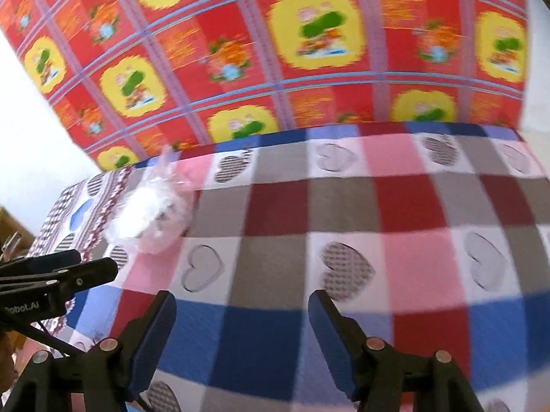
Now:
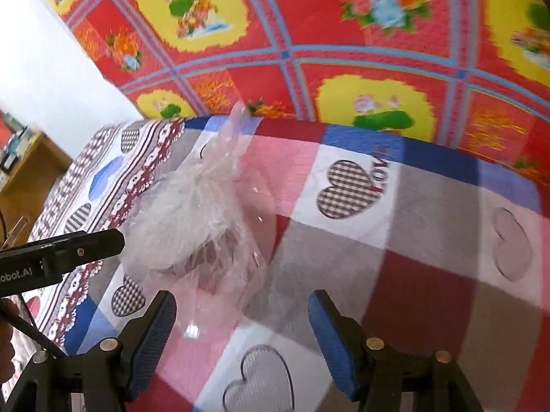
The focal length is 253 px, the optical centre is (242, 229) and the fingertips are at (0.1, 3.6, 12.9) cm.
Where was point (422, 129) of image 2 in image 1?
[270, 126]
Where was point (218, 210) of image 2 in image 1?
[164, 195]
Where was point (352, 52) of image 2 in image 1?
[219, 98]
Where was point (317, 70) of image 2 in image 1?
[205, 113]
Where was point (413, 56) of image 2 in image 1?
[249, 89]
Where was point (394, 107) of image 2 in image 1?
[250, 120]
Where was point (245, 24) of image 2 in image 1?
[164, 96]
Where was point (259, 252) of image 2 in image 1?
[189, 207]
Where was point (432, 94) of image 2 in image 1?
[267, 104]
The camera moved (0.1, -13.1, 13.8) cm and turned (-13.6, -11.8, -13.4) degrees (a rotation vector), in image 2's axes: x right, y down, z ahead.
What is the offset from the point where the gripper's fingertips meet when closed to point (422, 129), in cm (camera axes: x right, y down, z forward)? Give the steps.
Same point in image 1: (270, 126)
Lens distortion: too large to triangulate
Depth ≈ 16.7 cm
Right of the camera ≈ 15.8 cm
Down from the camera ≈ -8.8 cm
Offset = (right, down, depth) - fingertips = (15.8, -8.8, 16.7) - (0.1, 3.6, 12.9) = (15.7, -12.4, 3.8) cm
Between the fingers? no
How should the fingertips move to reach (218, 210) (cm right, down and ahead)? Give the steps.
Same point in image 1: (164, 195)
Lens distortion: small
Corrected for the turn = (164, 195) rotated by (13.6, 11.8, 13.4) degrees = (232, 122)
Shift in y = 122 - 210 = -88 px
Pixels from centre = 122 - 229 = -107 px
Depth = (focal length · move down - pixels from centre · move ahead) / shift = (253 · (-13.1) - (-107) · 13.8) / (-88) = (-3314.3 - (-1476.6)) / (-88) = -1837.7 / (-88) = 20.9 cm
Right of the camera = (x - centre x) · depth / focal length = (218 - 242) · 20.9 / 253 = -2.0 cm
Down from the camera = (y - centre y) · depth / focal length = (210 - 229) · 20.9 / 253 = -1.6 cm
Offset = (right, down, depth) - fingertips = (-2.0, -1.6, 20.9) - (0.1, 3.6, 12.9) = (-2.1, -5.2, 8.0) cm
Between the fingers? no
